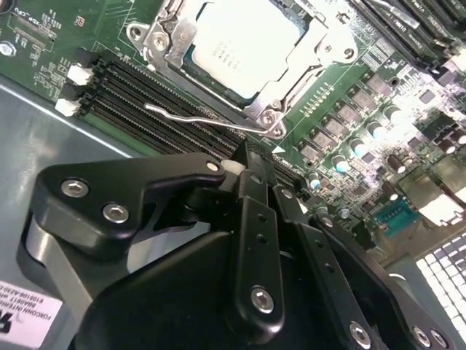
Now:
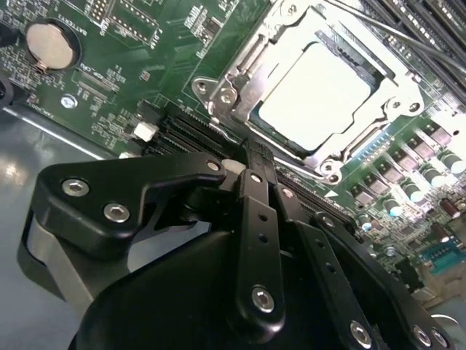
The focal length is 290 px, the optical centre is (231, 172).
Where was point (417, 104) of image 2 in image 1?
[351, 50]
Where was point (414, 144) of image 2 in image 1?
[353, 93]
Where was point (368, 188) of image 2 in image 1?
[313, 142]
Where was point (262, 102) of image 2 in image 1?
[194, 46]
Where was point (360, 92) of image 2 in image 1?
[290, 34]
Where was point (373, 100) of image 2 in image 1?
[304, 44]
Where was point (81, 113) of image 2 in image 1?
[21, 62]
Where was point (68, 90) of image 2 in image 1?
[6, 37]
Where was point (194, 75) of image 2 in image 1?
[128, 20]
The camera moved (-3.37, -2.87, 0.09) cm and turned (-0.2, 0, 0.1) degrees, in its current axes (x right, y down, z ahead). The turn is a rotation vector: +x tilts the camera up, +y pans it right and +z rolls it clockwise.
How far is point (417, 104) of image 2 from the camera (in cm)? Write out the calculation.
Same point in image 1: (351, 50)
Lens distortion: small
Corrected for the turn = (351, 50) rotated by (0.2, 0, -0.1) degrees = (351, 49)
Disparity in x = 351 - 417 = -66 px
Pixels from centre = 351 - 231 = 120 px
Depth = (focal length · move right - pixels from centre · move ahead) / disparity = (290 · (-3.37) - 120 · 0.09) / (-66) = (-977.3 - 10.8) / (-66) = -988.1 / (-66) = 15.0 cm
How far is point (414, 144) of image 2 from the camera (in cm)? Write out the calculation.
Same point in image 1: (353, 93)
Lens distortion: small
Corrected for the turn = (353, 93) rotated by (0.2, 0, -0.1) degrees = (353, 92)
Disparity in x = 353 - 414 = -61 px
Pixels from centre = 353 - 231 = 122 px
Depth = (focal length · move right - pixels from centre · move ahead) / disparity = (290 · (-3.37) - 122 · 0.09) / (-61) = (-977.3 - 10.98) / (-61) = -988.28 / (-61) = 16.2 cm
